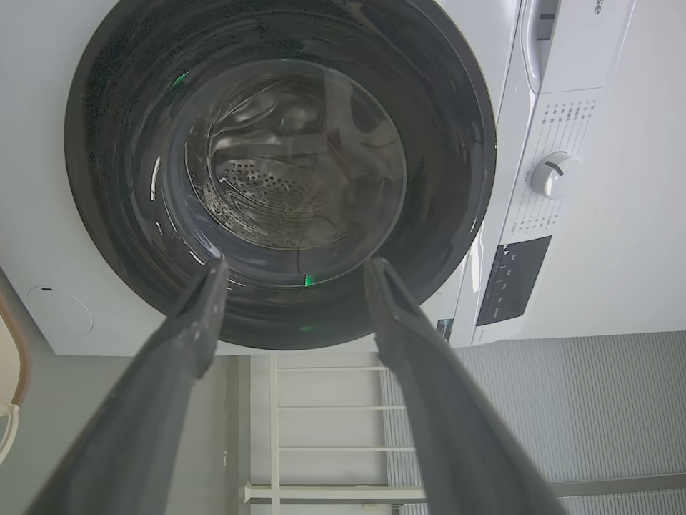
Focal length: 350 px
* **nearest pick (the spot at pixel [593, 448], the spot at pixel [674, 169]):** The spot at pixel [674, 169]
* **nearest pick (the spot at pixel [382, 410], the spot at pixel [422, 224]):** The spot at pixel [422, 224]
* **nearest pick (the spot at pixel [594, 398], the spot at pixel [597, 54]):** The spot at pixel [597, 54]
* **3D dist the spot at pixel [597, 54] to the spot at pixel [213, 22]:** 412 mm
* **the spot at pixel [213, 22] range from camera:** 313 mm
* **the spot at pixel [674, 169] ↔ the spot at pixel [422, 224] distance:** 371 mm
